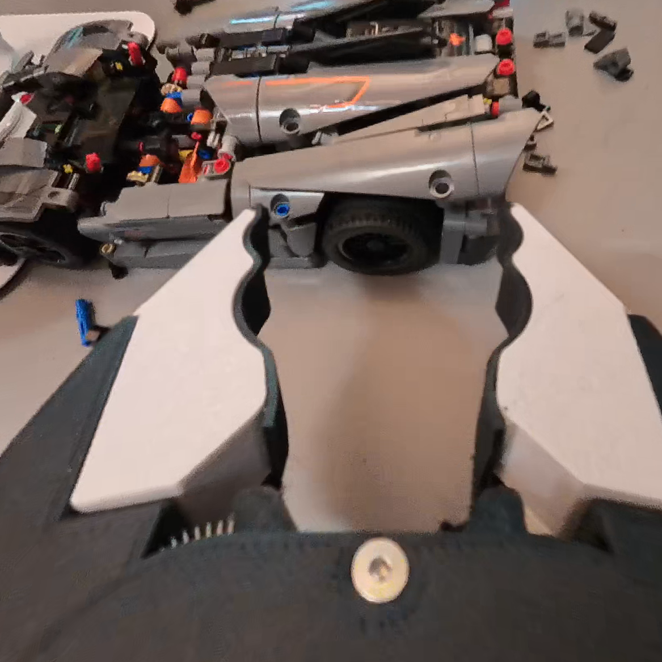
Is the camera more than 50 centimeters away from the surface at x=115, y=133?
No.
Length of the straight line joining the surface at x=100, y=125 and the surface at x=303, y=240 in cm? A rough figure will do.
~11 centimeters.
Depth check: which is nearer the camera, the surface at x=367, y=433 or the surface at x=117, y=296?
The surface at x=367, y=433.
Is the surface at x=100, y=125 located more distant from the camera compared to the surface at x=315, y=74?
Yes.
